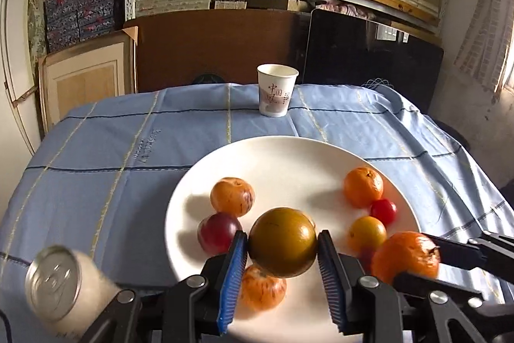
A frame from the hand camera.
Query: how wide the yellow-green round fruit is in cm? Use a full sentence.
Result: The width across the yellow-green round fruit works out to 3.3 centimeters.
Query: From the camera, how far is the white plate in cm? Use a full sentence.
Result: The estimated depth of the white plate from the camera is 31.0 centimeters.
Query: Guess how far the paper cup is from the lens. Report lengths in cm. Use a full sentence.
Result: In this image, the depth of the paper cup is roughly 38.5 centimeters.
